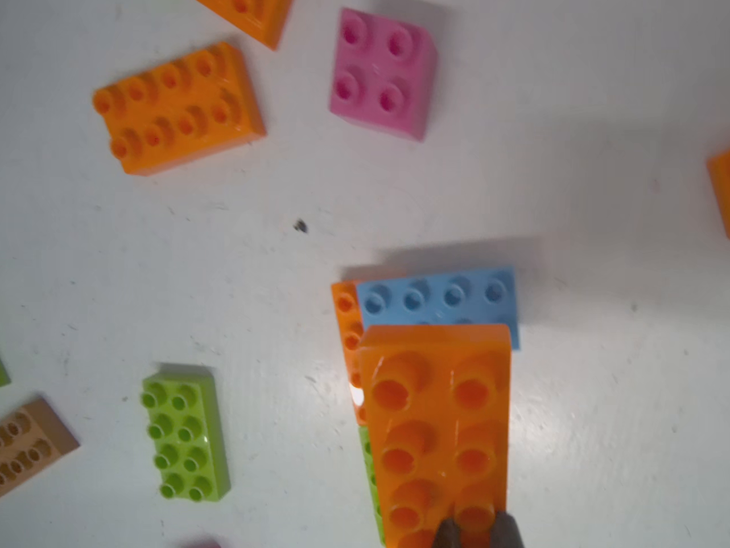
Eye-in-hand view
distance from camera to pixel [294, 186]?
roughly 13 cm

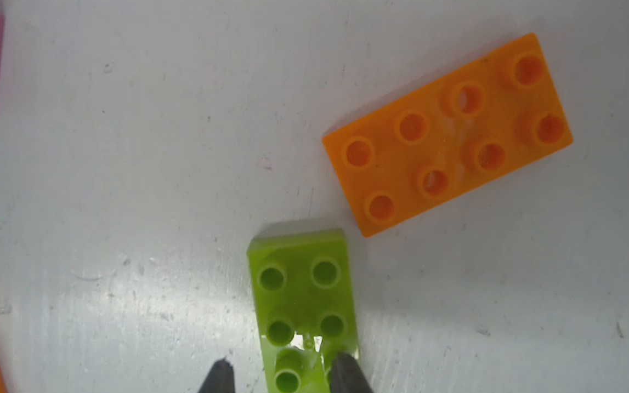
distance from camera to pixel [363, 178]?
roughly 12 cm

